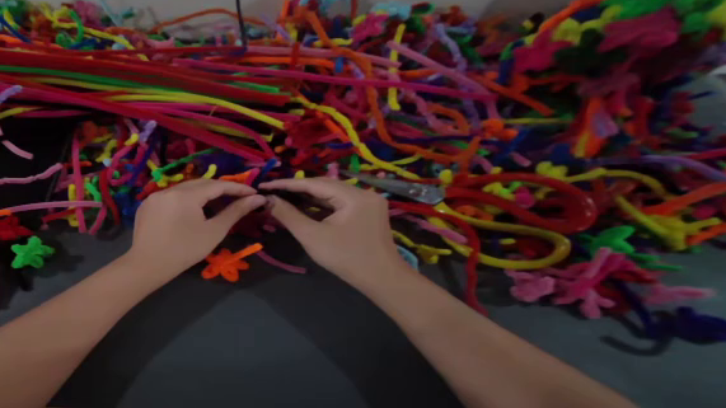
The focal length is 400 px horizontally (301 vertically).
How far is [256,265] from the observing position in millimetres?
336

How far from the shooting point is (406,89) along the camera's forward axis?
446mm

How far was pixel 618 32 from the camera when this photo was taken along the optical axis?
0.421 metres

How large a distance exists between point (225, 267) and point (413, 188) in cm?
19.7

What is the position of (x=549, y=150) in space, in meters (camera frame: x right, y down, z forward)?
(0.142, -0.056, 0.480)

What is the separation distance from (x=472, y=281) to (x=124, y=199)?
302 millimetres

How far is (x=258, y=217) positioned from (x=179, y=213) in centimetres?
10.0

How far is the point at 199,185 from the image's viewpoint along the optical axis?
0.946 ft

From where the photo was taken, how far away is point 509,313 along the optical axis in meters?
0.387

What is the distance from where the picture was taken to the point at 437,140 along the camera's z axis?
0.453 metres

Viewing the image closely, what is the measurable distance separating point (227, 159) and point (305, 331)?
0.222 metres

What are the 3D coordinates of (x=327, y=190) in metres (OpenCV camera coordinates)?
(-0.025, -0.015, 0.333)

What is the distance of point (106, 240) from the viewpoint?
306mm

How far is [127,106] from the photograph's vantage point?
34.4 cm

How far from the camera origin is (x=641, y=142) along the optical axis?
471 millimetres

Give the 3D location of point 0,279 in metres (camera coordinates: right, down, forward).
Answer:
(-0.280, 0.075, 0.243)
